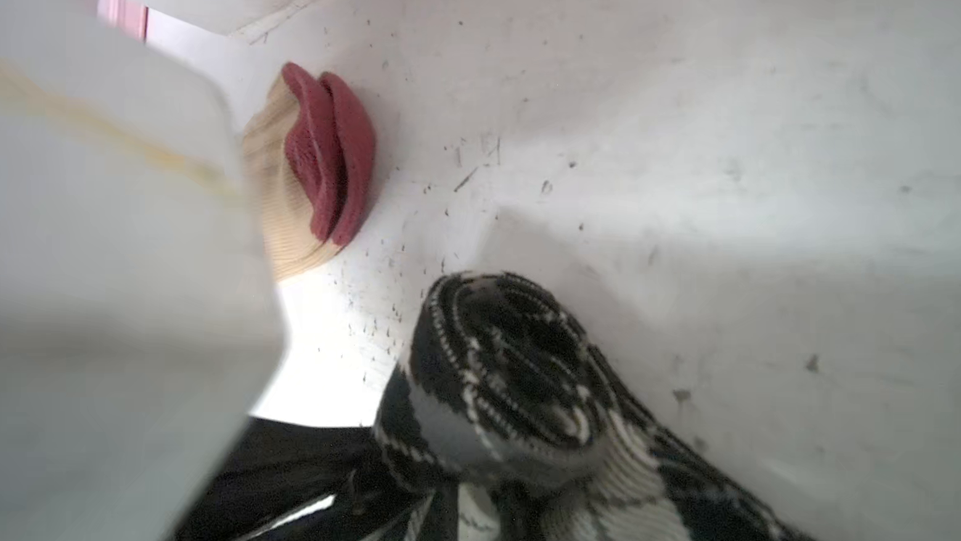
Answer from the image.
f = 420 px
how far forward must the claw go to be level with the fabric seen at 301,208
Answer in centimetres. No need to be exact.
12
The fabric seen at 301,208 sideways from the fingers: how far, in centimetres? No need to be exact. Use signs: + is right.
-8
